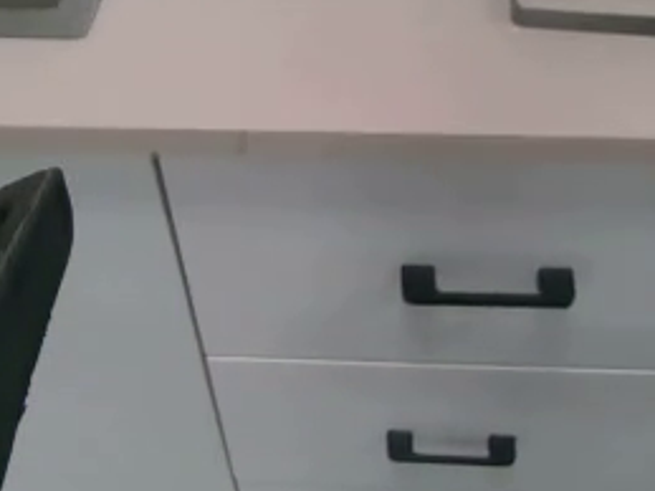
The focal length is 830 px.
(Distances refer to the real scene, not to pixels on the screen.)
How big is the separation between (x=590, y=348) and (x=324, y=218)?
8.84 inches

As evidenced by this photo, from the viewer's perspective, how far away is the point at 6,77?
1.386ft

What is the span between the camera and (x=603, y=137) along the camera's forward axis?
401mm

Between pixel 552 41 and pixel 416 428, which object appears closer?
pixel 552 41

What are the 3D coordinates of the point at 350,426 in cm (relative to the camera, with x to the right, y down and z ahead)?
(1.8, 14.7, 66.9)

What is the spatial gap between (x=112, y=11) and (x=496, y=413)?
0.411 meters

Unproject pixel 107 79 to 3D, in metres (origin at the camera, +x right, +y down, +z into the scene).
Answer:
(-0.114, -0.086, 0.421)

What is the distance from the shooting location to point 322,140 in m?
0.405

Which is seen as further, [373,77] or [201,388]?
[201,388]

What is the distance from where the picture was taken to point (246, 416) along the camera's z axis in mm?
662

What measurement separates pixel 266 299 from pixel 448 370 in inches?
5.97

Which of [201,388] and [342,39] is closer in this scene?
[342,39]

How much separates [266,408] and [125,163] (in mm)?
286

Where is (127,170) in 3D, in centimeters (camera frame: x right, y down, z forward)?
(-10.5, -3.9, 43.0)

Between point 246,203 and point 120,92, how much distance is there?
0.293 feet

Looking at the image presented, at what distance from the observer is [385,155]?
0.412 metres

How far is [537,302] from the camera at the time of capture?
50.6cm

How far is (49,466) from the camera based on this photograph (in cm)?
76.0

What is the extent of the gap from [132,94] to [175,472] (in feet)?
1.478

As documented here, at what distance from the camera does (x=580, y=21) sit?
448 mm

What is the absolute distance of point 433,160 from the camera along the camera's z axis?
41.8 cm
